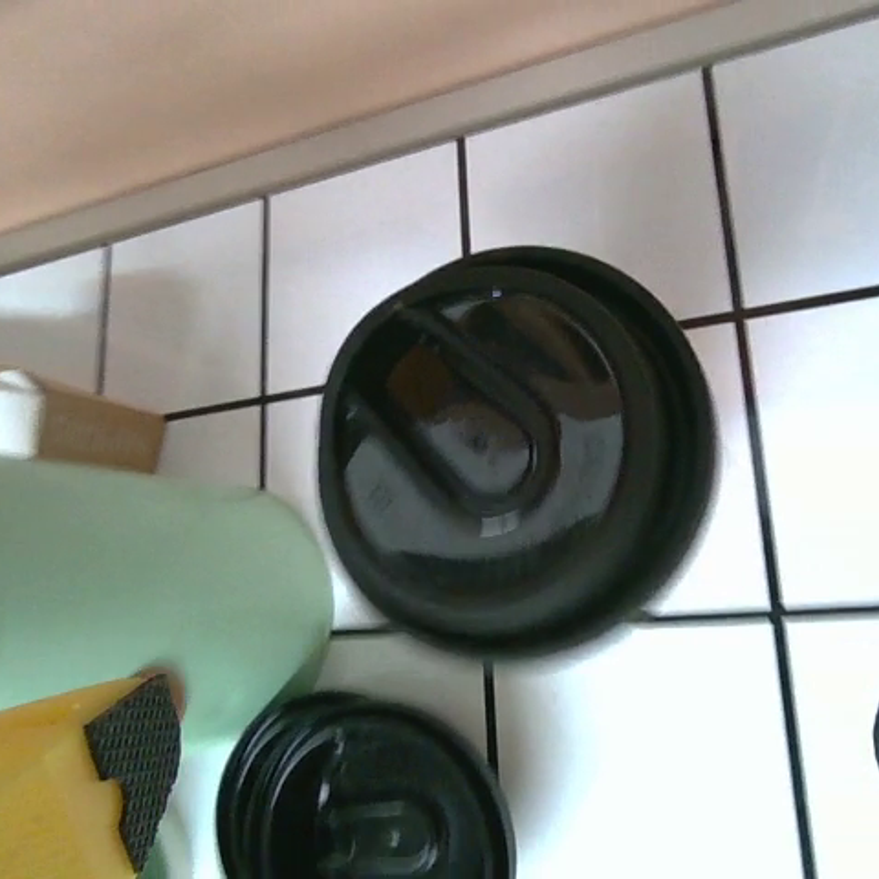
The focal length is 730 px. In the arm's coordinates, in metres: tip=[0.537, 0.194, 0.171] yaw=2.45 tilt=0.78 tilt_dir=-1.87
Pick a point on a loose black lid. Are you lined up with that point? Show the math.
Loose black lid: at (361, 826)
Where the gripper would land, going straight down: (692, 656)
Gap right in the image: about -0.109 m
Gap up in the image: about -0.054 m
Image right, in the arm's axes = (cos(yaw), sin(yaw)) = (cos(2.45), sin(2.45)) = (-0.770, 0.638)
Image up, in the arm's axes = (-sin(yaw), cos(yaw)) = (-0.638, -0.770)
Move = gap right * image right + gap up * image up = -0.109 * (-0.770, 0.638) + (-0.054) * (-0.638, -0.770) = (0.118, -0.028) m
Target = tip + move = (0.537, 0.194) + (0.118, -0.028) = (0.655, 0.166) m
Distance to move = sqrt(0.118^2 + (-0.028)^2) = 0.121 m
Lined up (within 0.02 m)? 0.121 >= 0.02, so no
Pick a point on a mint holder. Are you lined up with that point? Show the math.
Mint holder: at (105, 566)
Where the gripper would land, going straight down: (692, 656)
Gap right in the image: about -0.140 m
Gap up in the image: about 0.028 m
Image right, in the arm's axes = (cos(yaw), sin(yaw)) = (cos(2.45), sin(2.45)) = (-0.770, 0.638)
Image up, in the arm's axes = (-sin(yaw), cos(yaw)) = (-0.638, -0.770)
Move = gap right * image right + gap up * image up = -0.140 * (-0.770, 0.638) + 0.028 * (-0.638, -0.770) = (0.090, -0.111) m
Target = tip + move = (0.537, 0.194) + (0.090, -0.111) = (0.627, 0.083) m
Distance to move = sqrt(0.090^2 + (-0.111)^2) = 0.143 m
Lined up (within 0.02 m)? 0.143 >= 0.02, so no
